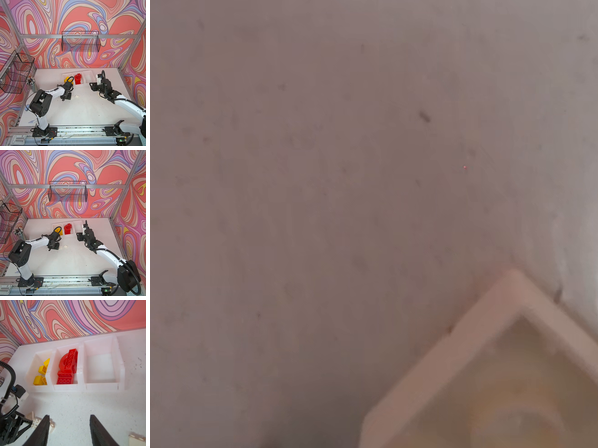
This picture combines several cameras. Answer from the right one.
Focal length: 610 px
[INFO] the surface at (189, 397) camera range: 10.2 centimeters
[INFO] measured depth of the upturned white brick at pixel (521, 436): 8.7 centimeters
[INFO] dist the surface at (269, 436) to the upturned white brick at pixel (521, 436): 4.0 centimeters
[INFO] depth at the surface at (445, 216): 8.8 centimeters
